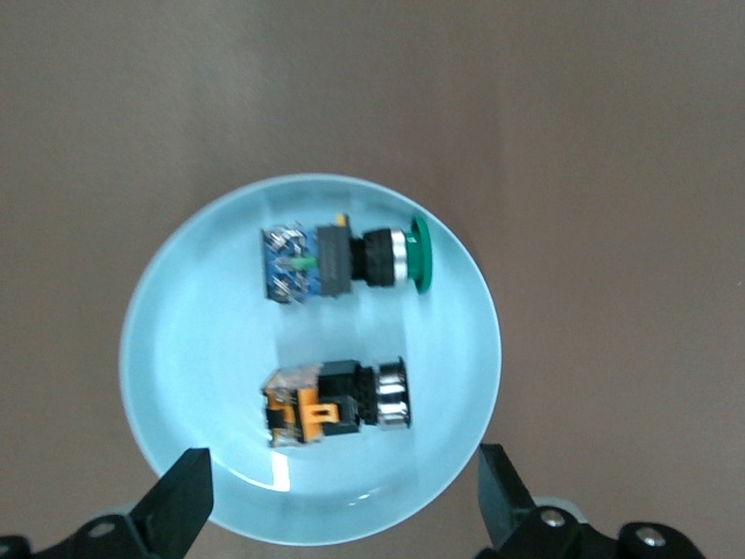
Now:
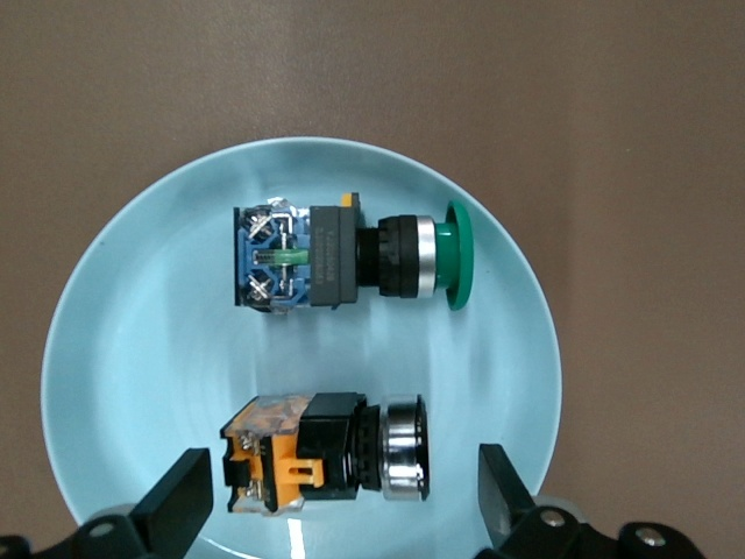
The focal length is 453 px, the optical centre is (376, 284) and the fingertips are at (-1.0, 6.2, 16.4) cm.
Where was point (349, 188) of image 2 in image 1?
[339, 208]
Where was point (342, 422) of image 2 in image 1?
[347, 378]
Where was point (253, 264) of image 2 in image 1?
[277, 270]
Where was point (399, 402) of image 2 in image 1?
[386, 362]
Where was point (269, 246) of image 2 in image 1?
[288, 256]
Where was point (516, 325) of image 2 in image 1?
[466, 304]
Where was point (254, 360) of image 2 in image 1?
[275, 340]
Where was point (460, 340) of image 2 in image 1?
[426, 315]
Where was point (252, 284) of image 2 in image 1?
[277, 284]
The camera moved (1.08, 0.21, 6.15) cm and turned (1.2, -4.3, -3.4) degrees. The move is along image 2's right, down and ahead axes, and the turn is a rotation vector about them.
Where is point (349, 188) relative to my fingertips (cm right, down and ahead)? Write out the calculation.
Same point in image 1: (339, 208)
Lens distortion: small
With the camera's turn undone = (339, 208) rotated by (-1.2, 4.3, 3.4) degrees = (377, 217)
Disparity in y = 217 − 188 = 29 px
Pixels from centre = 217 − 284 = -67 px
Depth = (focal length × move down − pixels from centre × move ahead) ÷ disparity = (453 × 0.21 − (-67) × 6.15) ÷ 29 = (95.13 − (-412.05)) ÷ 29 = 507.18 ÷ 29 = 17.5 cm
Right of the camera = (x − centre x) × depth ÷ focal length = (349 − 376) × 17.5 ÷ 453 = -1.0 cm
Down from the camera = (y − centre y) × depth ÷ focal length = (188 − 284) × 17.5 ÷ 453 = -3.7 cm
Offset = (right, down, depth) − fingertips = (-1.0, -3.7, 17.5) − (-1.0, 6.2, 16.4) = (0.0, -9.9, 1.1) cm
Would closing now pinch that exact spot? no
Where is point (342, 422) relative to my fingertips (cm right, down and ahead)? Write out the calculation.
Same point in image 1: (347, 378)
Lens distortion: small
With the camera's turn undone = (347, 378) rotated by (-1.2, 4.3, 3.4) degrees = (375, 387)
Disparity in y = 387 − 422 = -35 px
Pixels from centre = 387 − 284 = 103 px
Depth = (focal length × move down − pixels from centre × move ahead) ÷ disparity = (453 × 0.21 − 103 × 6.15) ÷ (-35) = (95.13 − 633.45) ÷ (-35) = -538.32 ÷ (-35) = 15.4 cm
Right of the camera = (x − centre x) × depth ÷ focal length = (342 − 376) × 15.4 ÷ 453 = -1.2 cm
Down from the camera = (y − centre y) × depth ÷ focal length = (422 − 284) × 15.4 ÷ 453 = 4.7 cm
Offset = (right, down, depth) − fingertips = (-1.2, 4.7, 15.4) − (-1.0, 6.2, 16.4) = (-0.2, -1.5, -1.0) cm
Would closing now pinch that exact spot? maybe
